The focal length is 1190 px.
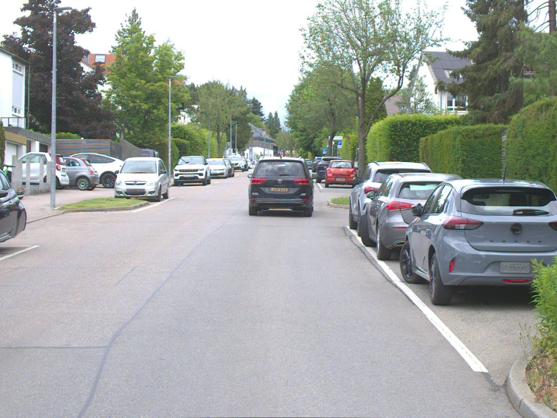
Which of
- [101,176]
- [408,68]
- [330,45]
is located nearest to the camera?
[408,68]

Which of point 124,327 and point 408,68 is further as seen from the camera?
point 408,68

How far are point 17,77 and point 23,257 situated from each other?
2079 inches

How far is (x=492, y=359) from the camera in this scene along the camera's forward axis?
10.1 meters

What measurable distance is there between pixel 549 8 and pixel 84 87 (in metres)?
43.8

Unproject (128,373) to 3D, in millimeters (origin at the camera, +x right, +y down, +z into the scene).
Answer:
(-1122, 1221, 8916)

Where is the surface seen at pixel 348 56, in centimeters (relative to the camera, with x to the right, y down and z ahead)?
(222, -480, 3791)

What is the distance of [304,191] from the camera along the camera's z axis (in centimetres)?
3206

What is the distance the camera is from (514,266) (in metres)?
13.1

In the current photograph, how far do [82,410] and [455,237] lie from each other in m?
6.56

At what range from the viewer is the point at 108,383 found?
8483 mm

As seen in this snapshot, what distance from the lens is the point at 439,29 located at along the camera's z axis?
39424 millimetres

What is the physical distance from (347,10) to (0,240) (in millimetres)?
20724

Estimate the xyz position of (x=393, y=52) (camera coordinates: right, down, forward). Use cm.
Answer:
(363, -490, 3765)

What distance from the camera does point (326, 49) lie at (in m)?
40.9

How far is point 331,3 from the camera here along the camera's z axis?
3986 centimetres

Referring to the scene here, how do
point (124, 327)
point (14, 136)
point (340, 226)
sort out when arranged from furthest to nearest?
point (14, 136), point (340, 226), point (124, 327)

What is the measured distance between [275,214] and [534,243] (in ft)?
63.7

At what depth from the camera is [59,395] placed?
8.05 m

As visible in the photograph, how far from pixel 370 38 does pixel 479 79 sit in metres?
5.20

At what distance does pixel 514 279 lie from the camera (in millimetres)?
13022

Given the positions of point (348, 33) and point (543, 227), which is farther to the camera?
point (348, 33)

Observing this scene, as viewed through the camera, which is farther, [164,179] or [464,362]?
[164,179]
